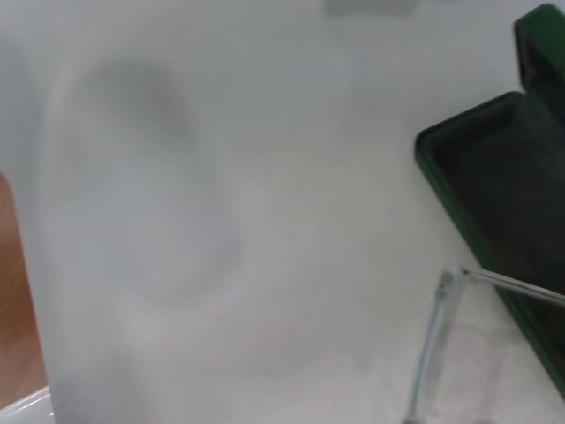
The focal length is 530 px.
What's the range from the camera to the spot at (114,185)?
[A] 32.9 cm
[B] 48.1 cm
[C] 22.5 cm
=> [A]
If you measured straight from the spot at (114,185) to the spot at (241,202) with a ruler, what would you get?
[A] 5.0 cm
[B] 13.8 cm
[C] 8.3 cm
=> [C]
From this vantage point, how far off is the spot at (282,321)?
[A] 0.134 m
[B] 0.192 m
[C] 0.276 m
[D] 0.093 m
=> [C]
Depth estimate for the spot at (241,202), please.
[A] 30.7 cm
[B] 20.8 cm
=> [A]
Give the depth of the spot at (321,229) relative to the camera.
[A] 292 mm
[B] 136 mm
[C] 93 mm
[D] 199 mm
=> [A]
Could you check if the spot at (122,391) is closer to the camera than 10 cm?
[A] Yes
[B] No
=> [B]
